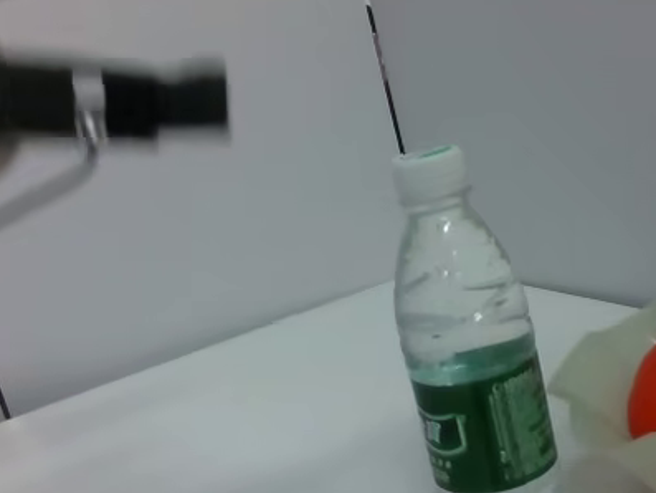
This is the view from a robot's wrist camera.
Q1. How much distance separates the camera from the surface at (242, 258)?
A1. 91.5 cm

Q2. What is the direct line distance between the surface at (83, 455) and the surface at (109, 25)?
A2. 35.8 cm

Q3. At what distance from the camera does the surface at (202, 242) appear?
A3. 90.1 cm

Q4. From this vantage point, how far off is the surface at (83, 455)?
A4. 69.8 cm

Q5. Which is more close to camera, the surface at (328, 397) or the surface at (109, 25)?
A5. The surface at (328, 397)

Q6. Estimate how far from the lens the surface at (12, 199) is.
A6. 84.1 cm

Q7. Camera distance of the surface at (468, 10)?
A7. 79.3 cm

